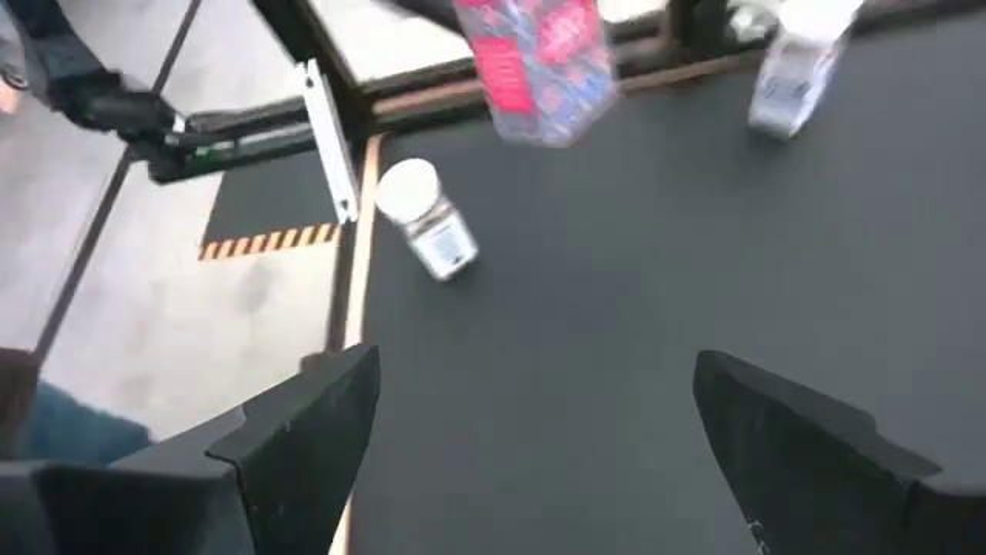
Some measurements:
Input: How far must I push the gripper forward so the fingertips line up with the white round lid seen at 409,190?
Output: About 27.2 centimeters along the axis.
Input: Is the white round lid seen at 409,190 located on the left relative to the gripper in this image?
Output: Yes
